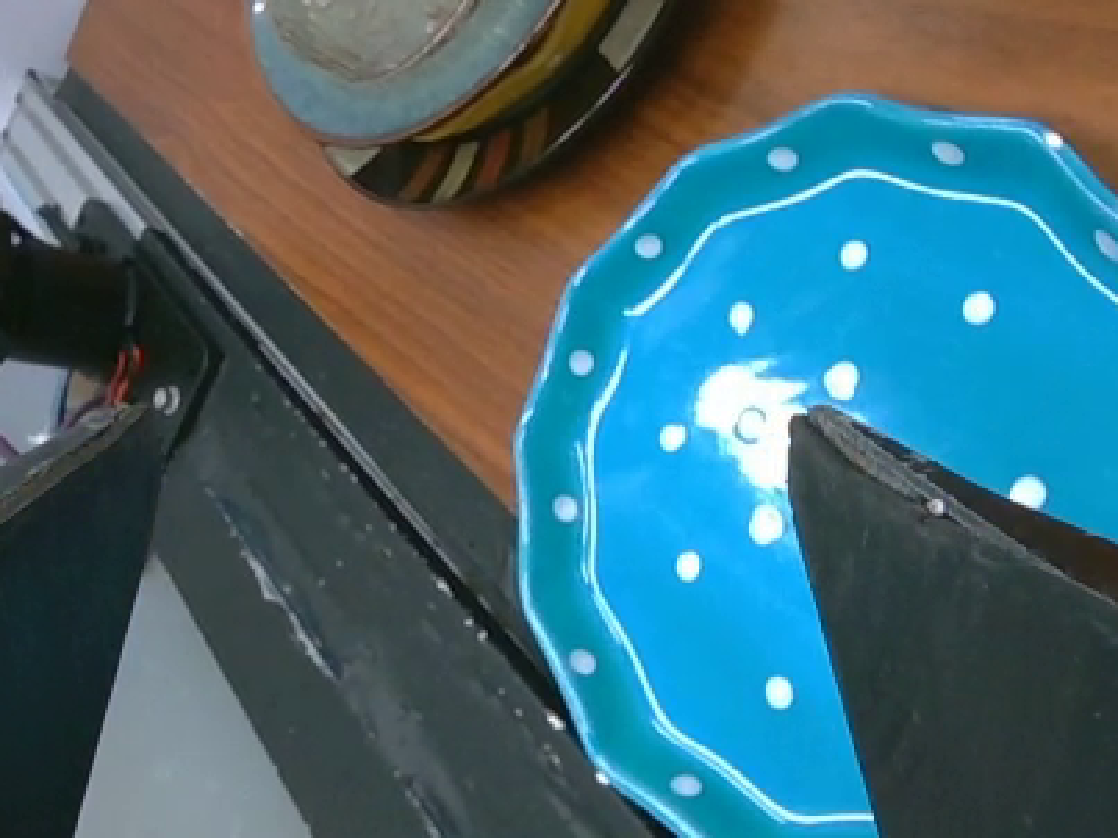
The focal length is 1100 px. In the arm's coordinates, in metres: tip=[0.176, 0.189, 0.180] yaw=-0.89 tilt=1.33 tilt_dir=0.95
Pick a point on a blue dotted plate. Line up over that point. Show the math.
Blue dotted plate: at (933, 276)
Going straight down, the gripper lands at: (982, 530)
Gap right in the picture ≈ 0.002 m
Gap up in the picture ≈ 0.061 m
Picture right, in the arm's axes = (cos(yaw), sin(yaw)) = (cos(-0.89), sin(-0.89)) = (0.629, -0.777)
Picture up, in the arm's axes = (-sin(yaw), cos(yaw)) = (0.777, 0.629)
Move = gap right * picture right + gap up * picture up = 0.002 * (0.629, -0.777) + 0.061 * (0.777, 0.629) = (0.049, 0.037) m
New position = tip + move = (0.176, 0.189) + (0.049, 0.037) = (0.225, 0.226) m
Distance to move = sqrt(0.049^2 + 0.037^2) = 0.061 m
Lined up already (within 0.02 m)? 0.061 >= 0.02, so no
